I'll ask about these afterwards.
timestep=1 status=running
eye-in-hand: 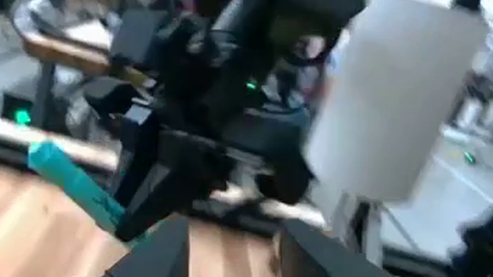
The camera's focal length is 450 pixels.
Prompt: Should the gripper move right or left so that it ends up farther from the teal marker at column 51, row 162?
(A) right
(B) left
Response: (A) right

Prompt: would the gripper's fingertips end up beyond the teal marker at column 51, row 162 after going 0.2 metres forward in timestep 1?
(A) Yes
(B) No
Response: (A) Yes

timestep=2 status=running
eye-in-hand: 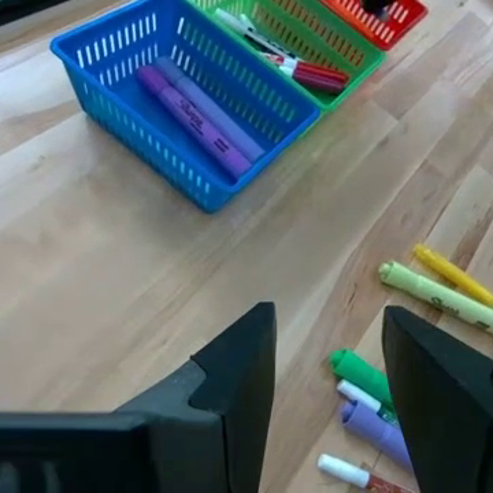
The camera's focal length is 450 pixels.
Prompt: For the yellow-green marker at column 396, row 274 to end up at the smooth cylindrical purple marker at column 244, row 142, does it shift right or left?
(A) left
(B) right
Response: (A) left

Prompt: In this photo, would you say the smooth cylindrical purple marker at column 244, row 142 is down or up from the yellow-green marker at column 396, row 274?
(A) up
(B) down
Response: (A) up

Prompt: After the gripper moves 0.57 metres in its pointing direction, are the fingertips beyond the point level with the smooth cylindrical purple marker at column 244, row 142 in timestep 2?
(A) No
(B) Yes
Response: (B) Yes

